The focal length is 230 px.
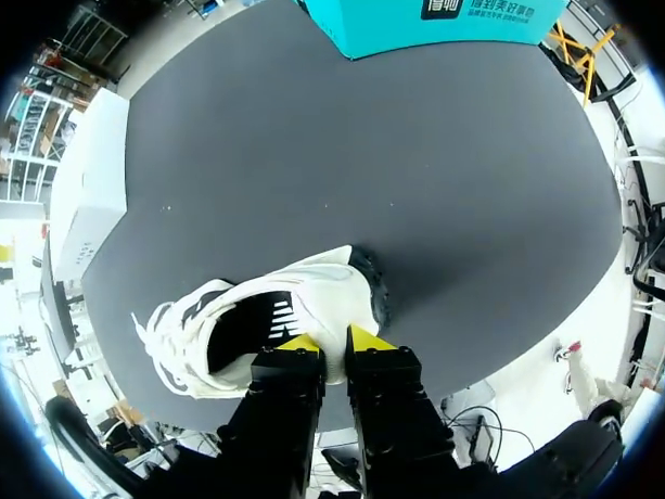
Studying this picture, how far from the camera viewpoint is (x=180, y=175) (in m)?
0.246

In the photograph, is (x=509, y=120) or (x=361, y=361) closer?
(x=361, y=361)

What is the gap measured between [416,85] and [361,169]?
0.127 m

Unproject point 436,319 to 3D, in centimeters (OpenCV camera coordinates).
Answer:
(10.4, 7.0, 20.5)

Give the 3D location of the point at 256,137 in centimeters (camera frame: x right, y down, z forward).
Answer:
(-8.6, -12.6, 22.7)

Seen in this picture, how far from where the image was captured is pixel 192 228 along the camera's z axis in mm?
244

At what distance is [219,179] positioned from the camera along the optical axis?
0.236 metres

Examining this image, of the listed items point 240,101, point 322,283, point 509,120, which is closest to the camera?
point 322,283

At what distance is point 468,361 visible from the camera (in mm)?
201

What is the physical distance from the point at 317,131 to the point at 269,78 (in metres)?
0.114

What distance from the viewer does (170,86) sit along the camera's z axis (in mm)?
253

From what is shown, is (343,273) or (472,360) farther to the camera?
(472,360)

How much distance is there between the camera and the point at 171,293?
0.835 feet

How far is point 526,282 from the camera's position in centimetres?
18.8

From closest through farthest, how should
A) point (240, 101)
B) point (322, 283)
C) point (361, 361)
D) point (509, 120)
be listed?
point (361, 361)
point (322, 283)
point (509, 120)
point (240, 101)

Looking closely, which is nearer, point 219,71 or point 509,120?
point 509,120

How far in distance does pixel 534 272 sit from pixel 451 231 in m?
0.124

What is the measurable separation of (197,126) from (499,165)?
1.239 ft

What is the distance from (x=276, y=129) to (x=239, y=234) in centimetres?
12.3

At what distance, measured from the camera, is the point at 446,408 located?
2.239 feet

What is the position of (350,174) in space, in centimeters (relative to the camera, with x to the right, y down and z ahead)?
(1.8, -7.3, 21.3)

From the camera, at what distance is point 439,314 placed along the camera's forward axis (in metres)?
0.205

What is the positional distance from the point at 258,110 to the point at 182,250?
196 millimetres
